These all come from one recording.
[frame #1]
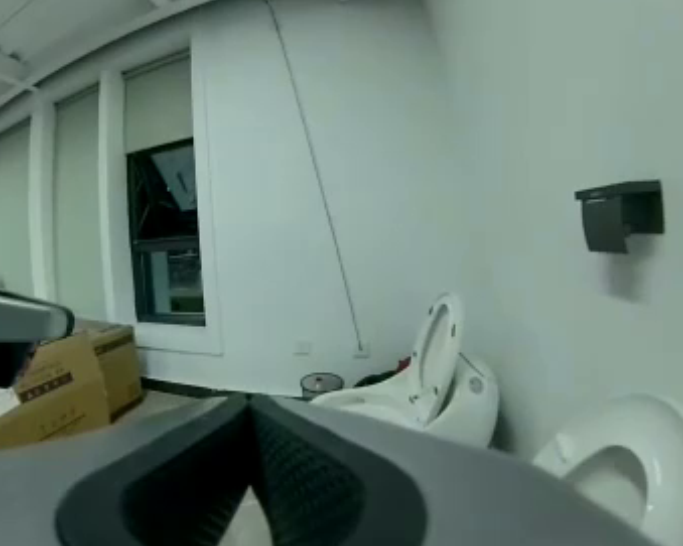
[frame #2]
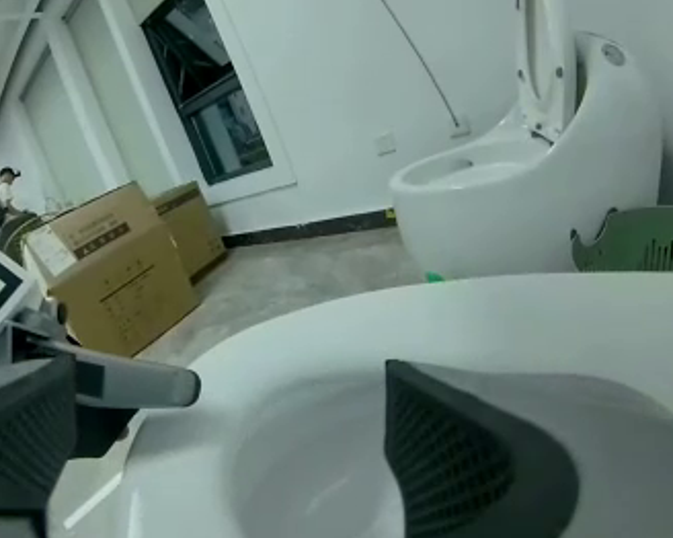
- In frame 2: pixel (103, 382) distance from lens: 0.14 m
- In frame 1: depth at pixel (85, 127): 1.85 m
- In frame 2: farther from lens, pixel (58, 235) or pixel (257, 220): pixel (257, 220)
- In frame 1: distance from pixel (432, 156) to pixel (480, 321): 0.90 m
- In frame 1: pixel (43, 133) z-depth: 1.73 m
